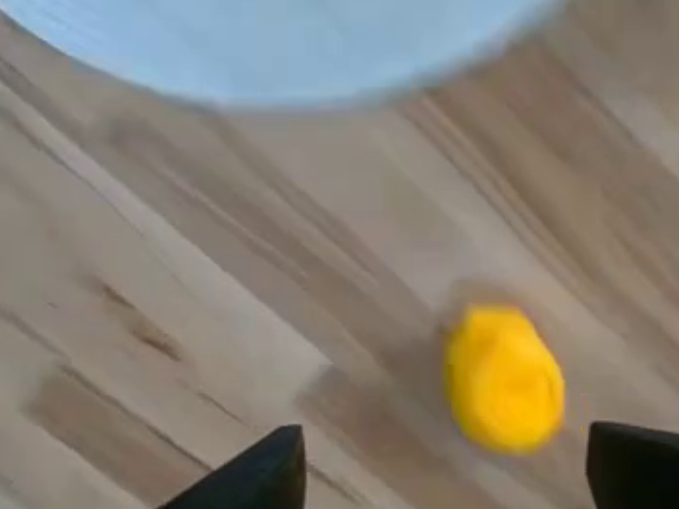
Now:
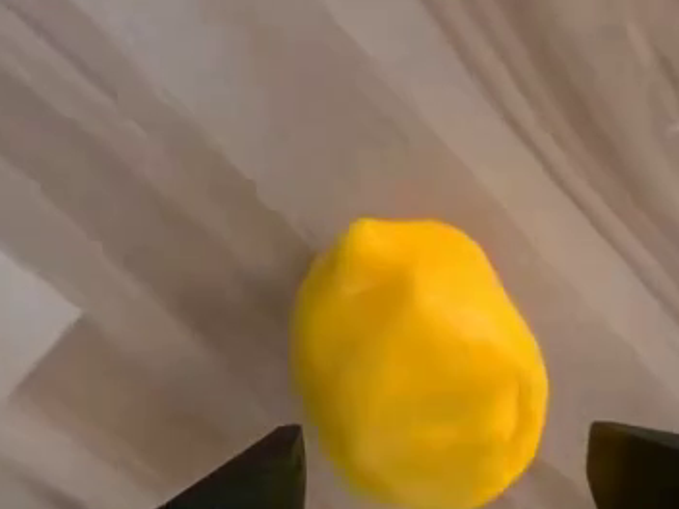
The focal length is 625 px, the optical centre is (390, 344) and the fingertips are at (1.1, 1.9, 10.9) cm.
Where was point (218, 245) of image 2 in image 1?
[399, 323]
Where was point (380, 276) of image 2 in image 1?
[483, 330]
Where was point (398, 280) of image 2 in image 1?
[491, 335]
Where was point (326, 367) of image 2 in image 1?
[461, 373]
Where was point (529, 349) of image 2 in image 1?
[552, 362]
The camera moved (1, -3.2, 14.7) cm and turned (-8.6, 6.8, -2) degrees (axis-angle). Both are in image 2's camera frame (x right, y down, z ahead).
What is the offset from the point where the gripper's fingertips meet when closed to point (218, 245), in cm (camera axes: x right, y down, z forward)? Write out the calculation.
Same point in image 1: (399, 323)
Lens distortion: small
With the camera's turn undone = (399, 323) rotated by (8.6, -6.8, 2) degrees = (326, 226)
Parallax in x = 326 − 218 = 108 px
Pixels from centre = 326 − 390 = -64 px
Depth = (focal length × move right − pixels from centre × move ahead) / parallax = (625 × 1 − (-64) × 14.7) / 108 = (625 − (-940.8)) / 108 = 1565.8 / 108 = 14.5 cm
Right of the camera = (x − centre x) × depth / focal length = (218 − 390) × 14.5 / 625 = -4.0 cm
Down from the camera = (y − centre y) × depth / focal length = (245 − 344) × 14.5 / 625 = -2.3 cm
Offset = (right, down, depth) − fingertips = (-4.0, -2.3, 14.5) − (1.1, 1.9, 10.9) = (-5.1, -4.2, 3.6) cm
Would closing now pinch that exact spot? no
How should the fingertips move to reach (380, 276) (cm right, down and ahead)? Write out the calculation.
Same point in image 1: (483, 330)
Lens distortion: small
With the camera's turn undone = (483, 330) rotated by (8.6, -6.8, 2) degrees = (411, 238)
Parallax in y = 238 − 276 = -38 px
Pixels from centre = 238 − 344 = -106 px
Depth = (focal length × move down − pixels from centre × move ahead) / parallax = (625 × (-3.2) − (-106) × 14.7) / (-38) = (-2000 − (-1558.2)) / (-38) = -441.8 / (-38) = 11.6 cm
Right of the camera = (x − centre x) × depth / focal length = (380 − 390) × 11.6 / 625 = -0.2 cm
Down from the camera = (y − centre y) × depth / focal length = (276 − 344) × 11.6 / 625 = -1.3 cm
Offset = (right, down, depth) − fingertips = (-0.2, -1.3, 11.6) − (1.1, 1.9, 10.9) = (-1.3, -3.2, 0.7) cm
Would closing now pinch that exact spot? no
